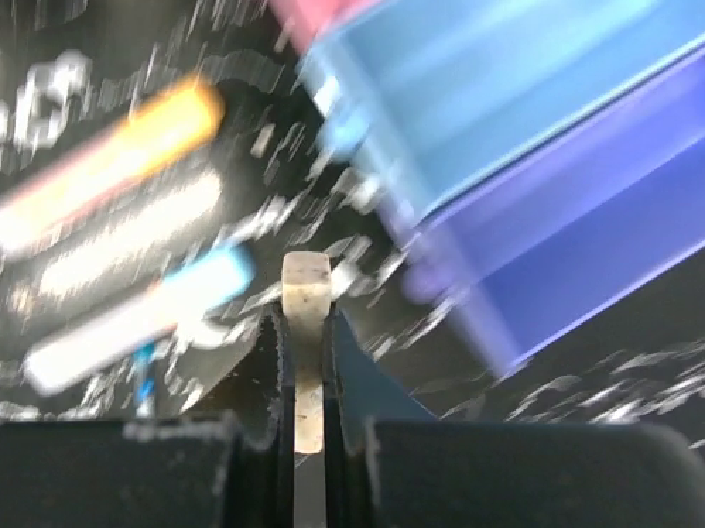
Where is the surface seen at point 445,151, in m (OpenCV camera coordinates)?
(0.044, -0.053, 0.265)

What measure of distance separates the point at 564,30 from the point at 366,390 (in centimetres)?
24.5

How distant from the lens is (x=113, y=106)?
0.25m

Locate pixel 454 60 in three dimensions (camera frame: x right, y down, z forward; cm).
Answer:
(4.8, -9.7, 26.3)

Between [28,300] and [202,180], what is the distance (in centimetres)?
10.5

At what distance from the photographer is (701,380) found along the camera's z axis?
345 millimetres

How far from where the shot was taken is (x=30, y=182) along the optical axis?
248 mm

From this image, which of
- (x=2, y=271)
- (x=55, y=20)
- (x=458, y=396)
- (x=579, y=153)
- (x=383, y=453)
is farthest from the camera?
(x=458, y=396)

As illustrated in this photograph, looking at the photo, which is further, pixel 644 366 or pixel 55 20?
pixel 644 366

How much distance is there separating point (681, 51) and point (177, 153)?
0.21 meters

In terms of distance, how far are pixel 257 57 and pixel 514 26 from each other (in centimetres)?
12.3

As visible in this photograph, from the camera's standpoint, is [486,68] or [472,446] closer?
[472,446]

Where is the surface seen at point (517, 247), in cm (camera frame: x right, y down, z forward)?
(8.6, -0.9, 29.6)

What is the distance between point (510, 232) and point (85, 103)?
0.22 meters

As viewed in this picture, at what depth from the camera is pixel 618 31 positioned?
273 mm

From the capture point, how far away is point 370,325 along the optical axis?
0.30 m

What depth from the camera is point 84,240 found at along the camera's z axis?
0.26 meters

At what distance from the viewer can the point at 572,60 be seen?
10.73 inches

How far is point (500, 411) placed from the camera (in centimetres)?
32.6

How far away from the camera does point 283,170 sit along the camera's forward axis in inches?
10.53

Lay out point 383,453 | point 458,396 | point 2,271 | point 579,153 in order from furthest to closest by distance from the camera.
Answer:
point 458,396 → point 579,153 → point 2,271 → point 383,453

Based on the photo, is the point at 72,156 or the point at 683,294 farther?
the point at 683,294

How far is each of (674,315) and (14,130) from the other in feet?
1.19
